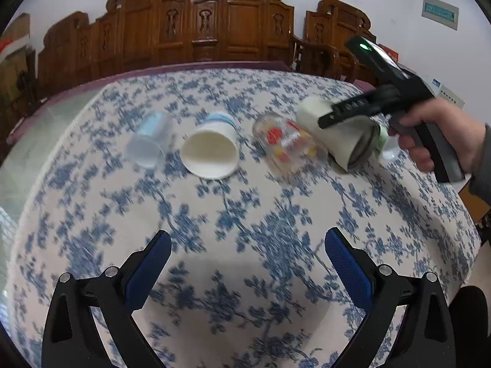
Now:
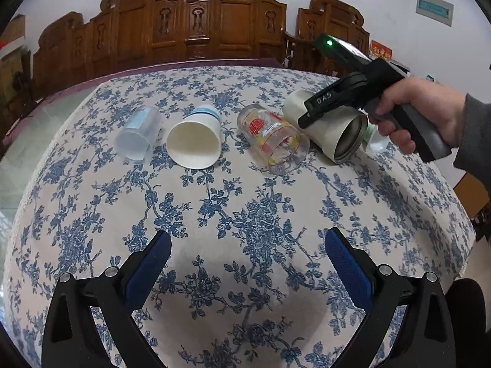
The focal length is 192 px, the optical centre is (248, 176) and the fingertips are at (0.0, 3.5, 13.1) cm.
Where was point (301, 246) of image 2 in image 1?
[320, 259]
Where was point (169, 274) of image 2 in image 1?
[187, 289]
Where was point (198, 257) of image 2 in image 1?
[217, 272]
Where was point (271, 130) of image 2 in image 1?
[290, 140]
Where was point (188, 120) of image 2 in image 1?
[204, 128]
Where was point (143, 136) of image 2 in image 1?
[155, 143]
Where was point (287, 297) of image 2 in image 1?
[306, 309]
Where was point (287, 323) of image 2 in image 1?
[306, 335]
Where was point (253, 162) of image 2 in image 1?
[270, 171]
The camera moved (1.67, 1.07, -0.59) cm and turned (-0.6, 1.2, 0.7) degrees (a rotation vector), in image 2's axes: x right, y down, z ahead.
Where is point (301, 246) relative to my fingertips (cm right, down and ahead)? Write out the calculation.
In image 1: (320, 259)
Lens distortion: too large to triangulate
Estimated depth ≈ 19.0 cm
Right of the camera ≈ 5.7 cm
Down from the camera ≈ 7.5 cm
From the fingertips = (right, down, depth) - fingertips = (5.7, 7.5, 19.0) - (0.0, 3.5, 13.1) = (5.7, 4.0, 5.9) cm
Would the fingertips close on that exact spot? no
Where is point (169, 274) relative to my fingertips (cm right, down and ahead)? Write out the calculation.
In image 1: (187, 289)
Lens distortion: too large to triangulate
Estimated depth ≈ 15.5 cm
Right of the camera ≈ -7.5 cm
Down from the camera ≈ 9.3 cm
From the fingertips = (right, down, depth) - fingertips = (-7.5, 9.3, 15.5) - (0.0, 3.5, 13.1) = (-7.5, 5.8, 2.4) cm
Would the fingertips close on that exact spot? no
